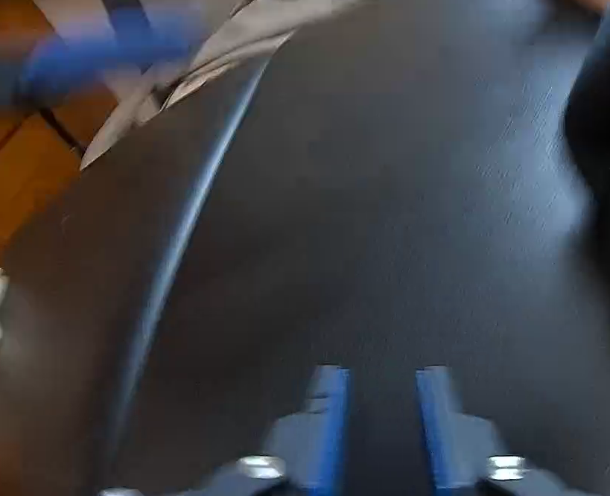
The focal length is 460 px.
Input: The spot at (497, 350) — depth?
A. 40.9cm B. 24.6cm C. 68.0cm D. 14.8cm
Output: D
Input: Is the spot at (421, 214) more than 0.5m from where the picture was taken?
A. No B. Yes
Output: A
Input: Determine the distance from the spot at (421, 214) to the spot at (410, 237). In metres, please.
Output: 0.014m
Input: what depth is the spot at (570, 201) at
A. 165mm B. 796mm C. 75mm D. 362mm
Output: A
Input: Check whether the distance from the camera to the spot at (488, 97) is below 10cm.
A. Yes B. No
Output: B
